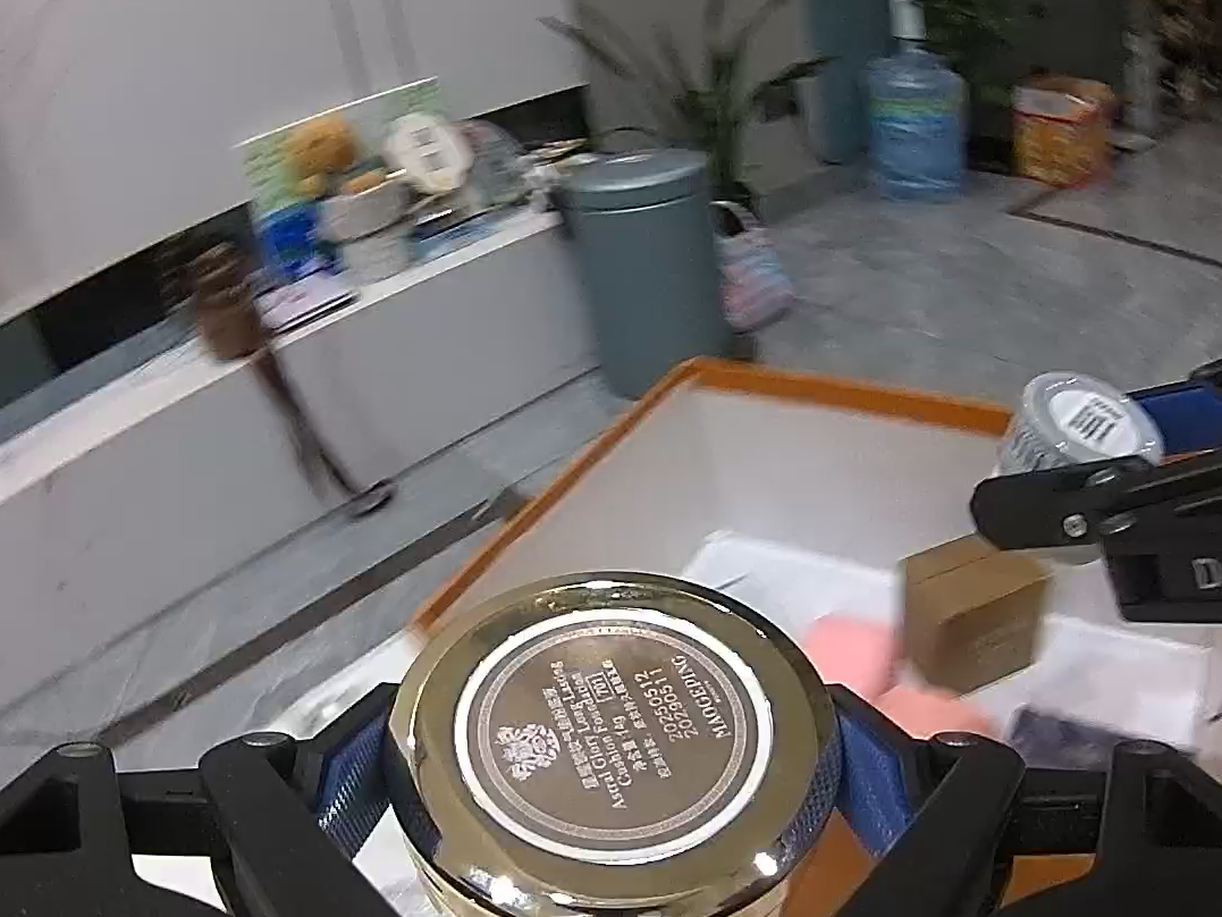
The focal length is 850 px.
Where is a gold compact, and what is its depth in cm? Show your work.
Pixel: (617, 751)
Opposite edges: (394, 745), (840, 758)
Span in the image = √((840 - 394)² + (758 - 745)²) = 446 px
Real span ≈ 6.3 cm
Distance = focal length · real span / span in the image = 850 · 6.3 / 446 = 12.0 cm
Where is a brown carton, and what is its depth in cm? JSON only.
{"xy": [970, 598], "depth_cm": 33.9}
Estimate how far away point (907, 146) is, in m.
2.10
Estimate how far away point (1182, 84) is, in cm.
293.6
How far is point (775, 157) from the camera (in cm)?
208.2
